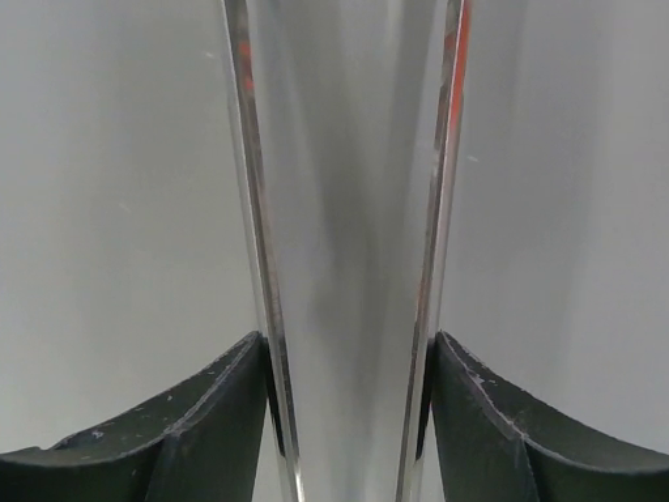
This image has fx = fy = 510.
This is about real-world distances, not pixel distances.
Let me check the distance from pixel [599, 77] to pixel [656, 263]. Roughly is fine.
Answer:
63 mm
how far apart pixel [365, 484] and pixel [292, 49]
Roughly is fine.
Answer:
148 mm
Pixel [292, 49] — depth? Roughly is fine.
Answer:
157 mm
